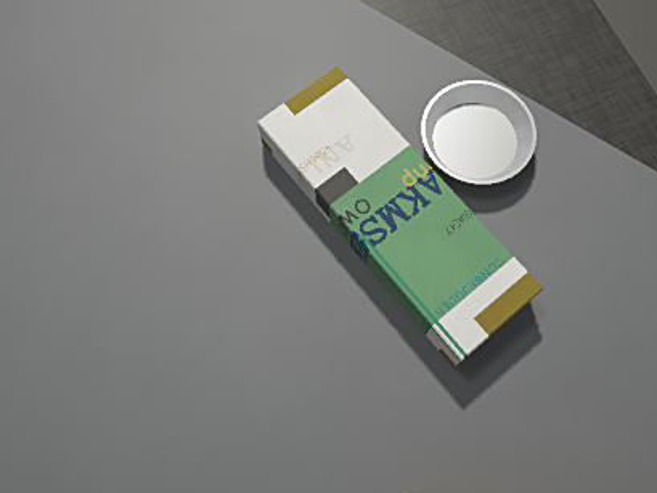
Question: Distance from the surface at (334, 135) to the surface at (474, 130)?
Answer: 8.0 cm

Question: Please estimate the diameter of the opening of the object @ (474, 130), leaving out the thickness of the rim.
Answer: 5.6 cm

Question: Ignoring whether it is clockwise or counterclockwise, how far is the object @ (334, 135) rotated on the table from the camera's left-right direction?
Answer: 51°

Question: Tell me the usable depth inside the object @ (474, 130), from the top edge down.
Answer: 1.1 cm

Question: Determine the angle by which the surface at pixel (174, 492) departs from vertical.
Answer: 90°

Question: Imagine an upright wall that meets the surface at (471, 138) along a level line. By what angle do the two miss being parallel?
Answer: 90°

